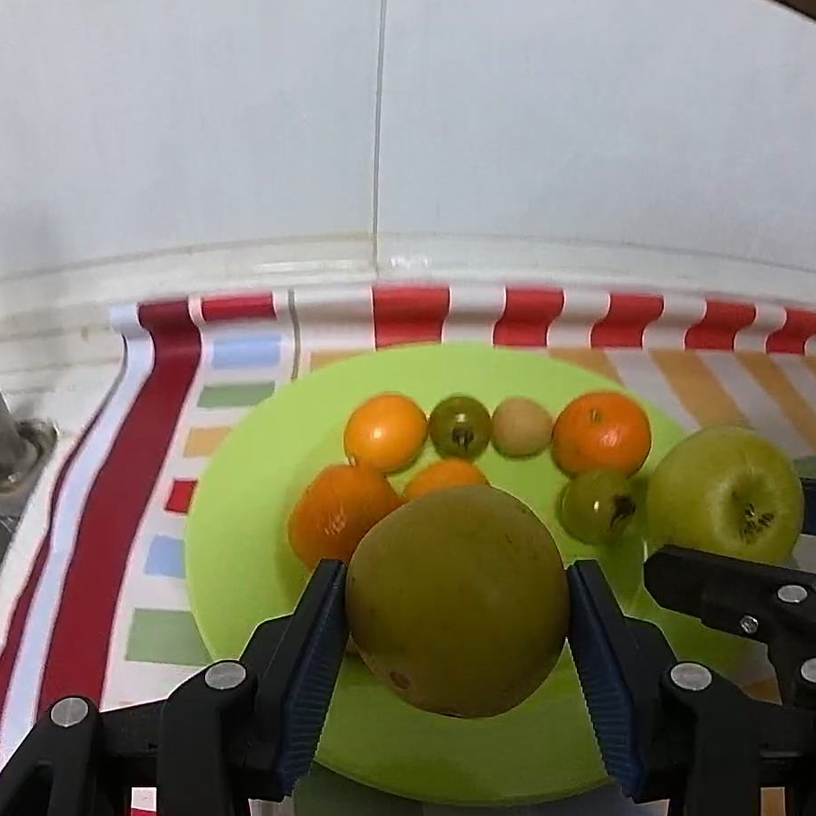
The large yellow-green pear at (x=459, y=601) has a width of 1.8 in.
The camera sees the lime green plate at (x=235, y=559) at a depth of 7.1 in.
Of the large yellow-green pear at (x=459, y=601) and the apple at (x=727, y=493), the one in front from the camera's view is the large yellow-green pear.
